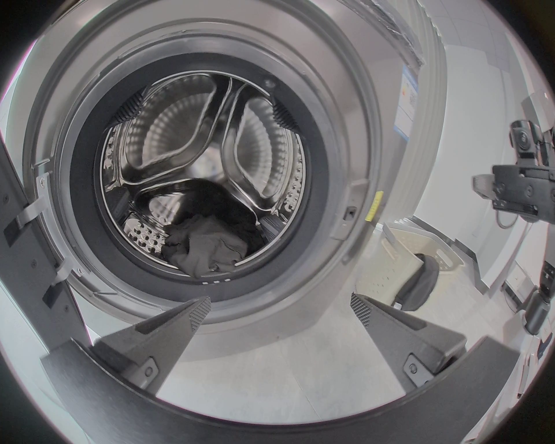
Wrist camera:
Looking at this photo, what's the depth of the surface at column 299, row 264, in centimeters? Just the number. 22.8
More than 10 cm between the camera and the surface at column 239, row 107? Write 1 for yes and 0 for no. 1
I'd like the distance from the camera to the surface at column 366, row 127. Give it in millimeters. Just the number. 146
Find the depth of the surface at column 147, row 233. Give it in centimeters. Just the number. 33.0
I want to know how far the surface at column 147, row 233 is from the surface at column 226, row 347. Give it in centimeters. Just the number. 36.3
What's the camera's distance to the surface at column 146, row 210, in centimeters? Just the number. 35.2
